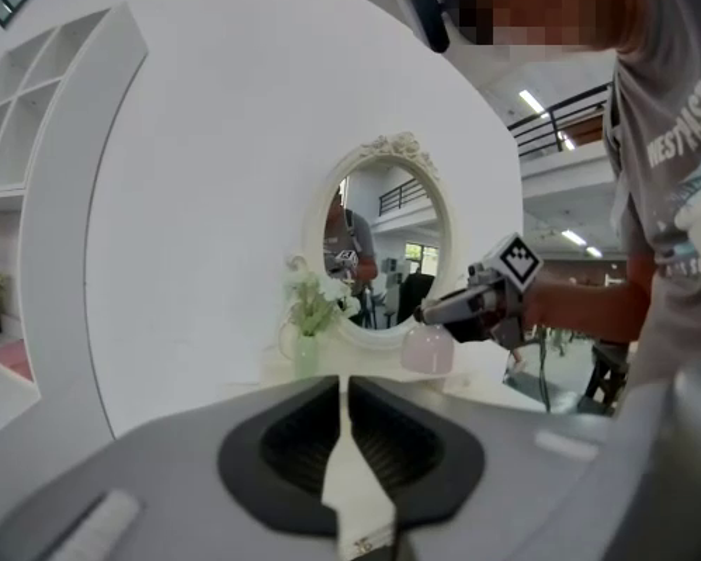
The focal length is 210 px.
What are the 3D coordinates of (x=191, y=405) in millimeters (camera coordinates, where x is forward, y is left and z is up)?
(541, 519, -426)

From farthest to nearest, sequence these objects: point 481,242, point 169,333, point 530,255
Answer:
point 481,242 → point 169,333 → point 530,255

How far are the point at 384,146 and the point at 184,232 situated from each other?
66.2 centimetres

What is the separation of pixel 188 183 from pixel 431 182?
31.10 inches

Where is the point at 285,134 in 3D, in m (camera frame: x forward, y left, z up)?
(0.542, 0.193, 0.446)

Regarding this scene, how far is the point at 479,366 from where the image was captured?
2.984 ft

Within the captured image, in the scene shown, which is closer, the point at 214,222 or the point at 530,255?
the point at 530,255

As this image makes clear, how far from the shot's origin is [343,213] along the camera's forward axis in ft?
2.056

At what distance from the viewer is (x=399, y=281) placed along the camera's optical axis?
2.381ft

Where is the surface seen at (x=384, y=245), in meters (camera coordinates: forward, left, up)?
(0.690, -0.113, 0.116)

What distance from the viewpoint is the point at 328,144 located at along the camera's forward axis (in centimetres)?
58.4

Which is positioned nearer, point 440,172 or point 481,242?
point 440,172

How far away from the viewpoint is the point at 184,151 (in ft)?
1.482

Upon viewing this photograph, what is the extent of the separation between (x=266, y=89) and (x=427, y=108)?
2.041 feet

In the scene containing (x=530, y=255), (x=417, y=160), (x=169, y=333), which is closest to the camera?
(x=530, y=255)

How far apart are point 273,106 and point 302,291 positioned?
1.929 feet

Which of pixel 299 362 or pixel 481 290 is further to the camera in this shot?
pixel 299 362

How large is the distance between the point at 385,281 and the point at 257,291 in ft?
1.337

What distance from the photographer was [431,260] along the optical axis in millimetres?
764

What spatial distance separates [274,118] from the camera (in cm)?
52.4

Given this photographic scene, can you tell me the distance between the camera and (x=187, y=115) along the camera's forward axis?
434 millimetres

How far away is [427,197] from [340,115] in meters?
0.422

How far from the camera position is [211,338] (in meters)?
0.543
